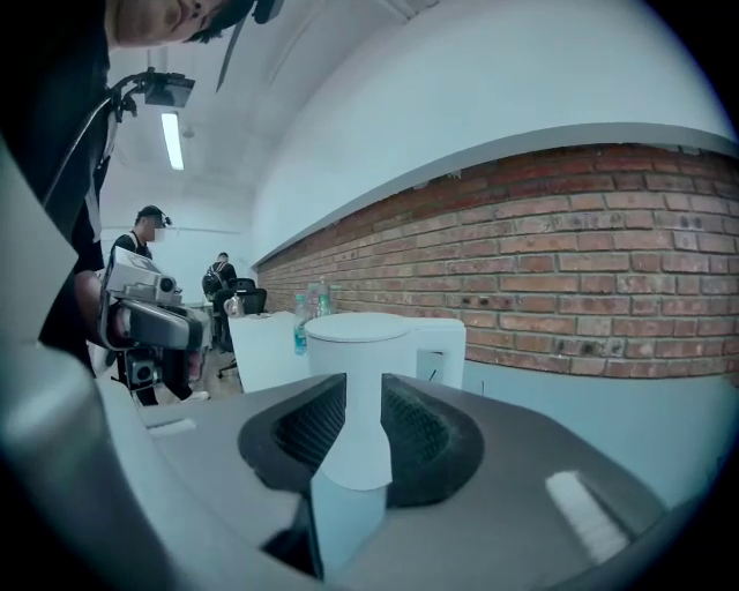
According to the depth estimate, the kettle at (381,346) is 16.4 centimetres from the camera.
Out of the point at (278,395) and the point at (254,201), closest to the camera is the point at (278,395).
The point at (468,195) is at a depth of 53.5 centimetres.
